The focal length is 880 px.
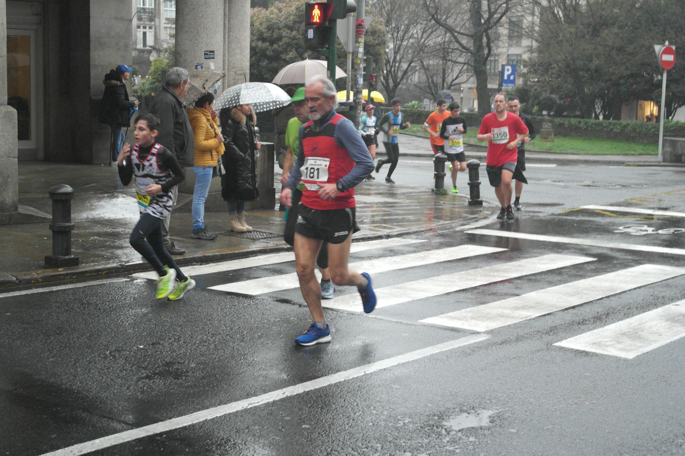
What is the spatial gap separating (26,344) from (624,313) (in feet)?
15.6

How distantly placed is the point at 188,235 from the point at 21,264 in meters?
2.55

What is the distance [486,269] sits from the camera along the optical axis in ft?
31.0

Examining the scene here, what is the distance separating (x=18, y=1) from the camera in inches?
658

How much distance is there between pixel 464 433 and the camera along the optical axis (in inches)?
182

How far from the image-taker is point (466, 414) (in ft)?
16.1

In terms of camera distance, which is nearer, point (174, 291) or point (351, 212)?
point (351, 212)

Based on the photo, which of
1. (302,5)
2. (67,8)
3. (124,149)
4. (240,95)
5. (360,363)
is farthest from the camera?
(302,5)

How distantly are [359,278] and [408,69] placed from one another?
5509cm

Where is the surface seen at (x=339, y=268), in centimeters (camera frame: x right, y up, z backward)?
(-2, -29, -643)

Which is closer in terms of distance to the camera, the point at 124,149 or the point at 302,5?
the point at 124,149

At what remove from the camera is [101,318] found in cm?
705

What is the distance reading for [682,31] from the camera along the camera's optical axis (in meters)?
40.7

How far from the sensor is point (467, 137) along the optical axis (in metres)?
41.1

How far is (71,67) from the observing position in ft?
57.4

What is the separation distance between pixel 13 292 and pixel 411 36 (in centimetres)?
5265

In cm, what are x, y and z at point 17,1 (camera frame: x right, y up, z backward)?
(-617, 431, -1670)

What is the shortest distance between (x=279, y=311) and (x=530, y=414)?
2967 mm

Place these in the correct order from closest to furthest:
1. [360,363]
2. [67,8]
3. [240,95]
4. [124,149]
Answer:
[360,363]
[124,149]
[240,95]
[67,8]

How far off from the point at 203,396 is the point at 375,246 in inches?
236

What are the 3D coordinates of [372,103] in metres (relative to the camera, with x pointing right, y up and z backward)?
(1.16, 4.84, -34.06)

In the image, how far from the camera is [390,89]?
6288 centimetres

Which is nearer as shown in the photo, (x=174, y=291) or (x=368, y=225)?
(x=174, y=291)
